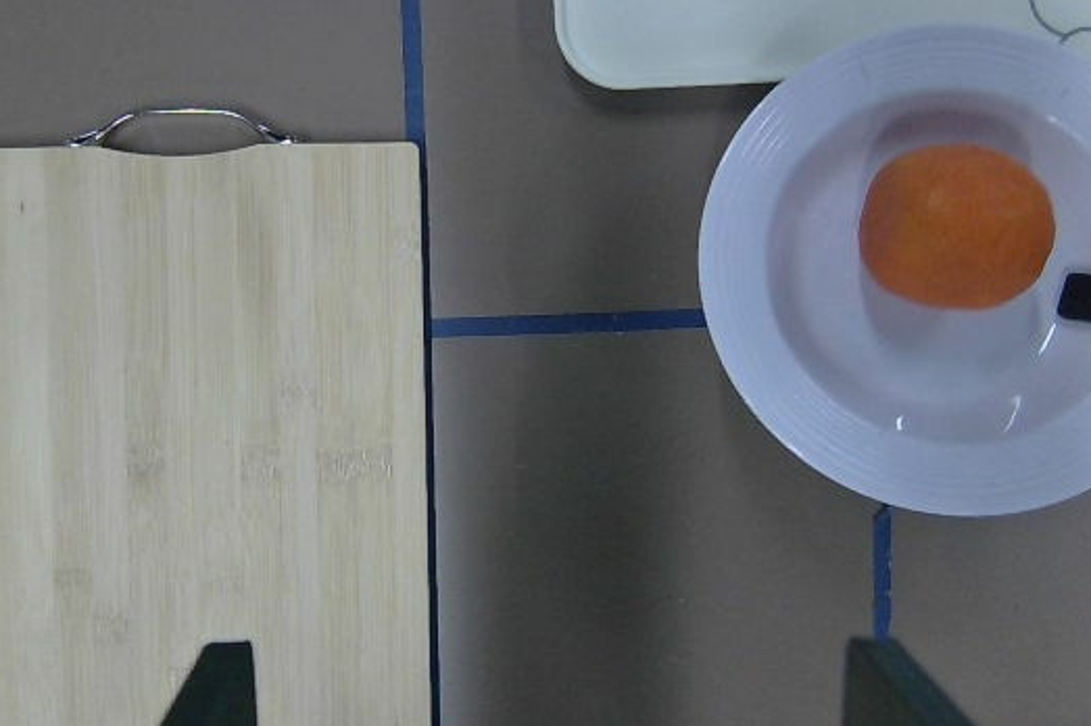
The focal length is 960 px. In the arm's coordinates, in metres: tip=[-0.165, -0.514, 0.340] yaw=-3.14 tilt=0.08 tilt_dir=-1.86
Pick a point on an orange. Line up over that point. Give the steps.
Orange: at (958, 215)
Where the gripper would land: (477, 407)
Offset right in the picture: about 0.217 m
Offset up in the picture: about 0.094 m
Picture right, in the arm's axes = (cos(yaw), sin(yaw)) = (cos(-3.14), sin(-3.14)) = (-1.000, -0.002)
Picture up, in the arm's axes = (-sin(yaw), cos(yaw)) = (0.002, -1.000)
Move = offset right * picture right + offset up * picture up = 0.217 * (-1.000, -0.002) + 0.094 * (0.002, -1.000) = (-0.217, -0.094) m
Goal = tip + move = (-0.165, -0.514) + (-0.217, -0.094) = (-0.382, -0.608) m
Length of the move = sqrt((-0.217)^2 + (-0.094)^2) = 0.236 m
Lined up to begin with (within 0.02 m)? 0.236 >= 0.02, so no
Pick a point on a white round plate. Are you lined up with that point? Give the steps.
White round plate: at (964, 414)
Where the gripper would land: (477, 407)
Offset right in the picture: about 0.253 m
Offset up in the picture: about -0.005 m
Picture right, in the arm's axes = (cos(yaw), sin(yaw)) = (cos(-3.14), sin(-3.14)) = (-1.000, -0.002)
Picture up, in the arm's axes = (-sin(yaw), cos(yaw)) = (0.002, -1.000)
Move = offset right * picture right + offset up * picture up = 0.253 * (-1.000, -0.002) + (-0.005) * (0.002, -1.000) = (-0.253, 0.004) m
Goal = tip + move = (-0.165, -0.514) + (-0.253, 0.004) = (-0.418, -0.510) m
Length of the move = sqrt((-0.253)^2 + 0.004^2) = 0.253 m
Lined up (within 0.02 m)? 0.253 >= 0.02, so no
